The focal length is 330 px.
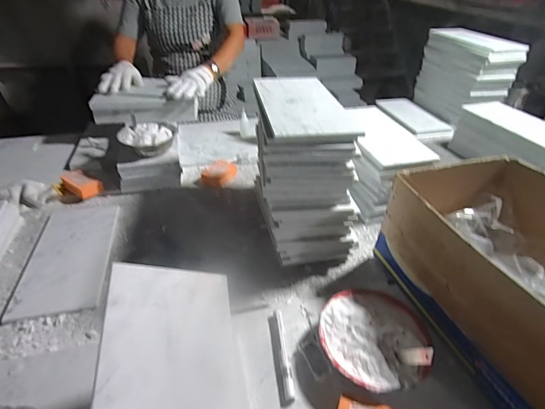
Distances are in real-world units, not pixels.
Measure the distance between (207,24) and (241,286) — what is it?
1.065 m

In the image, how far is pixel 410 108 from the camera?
1413 mm

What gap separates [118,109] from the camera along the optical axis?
1032 millimetres

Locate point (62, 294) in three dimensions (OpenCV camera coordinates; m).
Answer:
(-0.390, 0.168, 0.620)

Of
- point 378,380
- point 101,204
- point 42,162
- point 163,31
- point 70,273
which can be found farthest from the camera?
point 163,31

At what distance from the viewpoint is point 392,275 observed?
661 mm

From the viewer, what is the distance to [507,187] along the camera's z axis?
2.230 feet

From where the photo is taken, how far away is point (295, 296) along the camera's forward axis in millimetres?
635

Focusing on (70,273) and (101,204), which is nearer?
(70,273)

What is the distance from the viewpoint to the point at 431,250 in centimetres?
53.1

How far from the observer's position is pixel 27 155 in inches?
40.29

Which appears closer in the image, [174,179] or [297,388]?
[297,388]

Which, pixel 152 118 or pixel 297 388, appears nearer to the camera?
pixel 297 388

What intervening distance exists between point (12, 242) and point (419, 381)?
83.4cm

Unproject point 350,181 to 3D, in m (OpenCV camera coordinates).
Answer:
(0.138, -0.041, 0.586)

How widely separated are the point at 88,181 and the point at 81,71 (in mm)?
1208

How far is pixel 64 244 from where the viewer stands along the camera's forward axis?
28.49 inches

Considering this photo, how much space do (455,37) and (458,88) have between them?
0.182 meters

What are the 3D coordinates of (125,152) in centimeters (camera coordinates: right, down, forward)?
(-42.8, -15.1, 97.0)

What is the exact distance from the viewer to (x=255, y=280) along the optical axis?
0.668 m

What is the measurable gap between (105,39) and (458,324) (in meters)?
1.959

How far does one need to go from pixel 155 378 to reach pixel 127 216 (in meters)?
0.536

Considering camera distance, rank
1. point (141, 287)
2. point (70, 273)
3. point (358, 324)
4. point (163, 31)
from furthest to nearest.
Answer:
point (163, 31), point (70, 273), point (358, 324), point (141, 287)
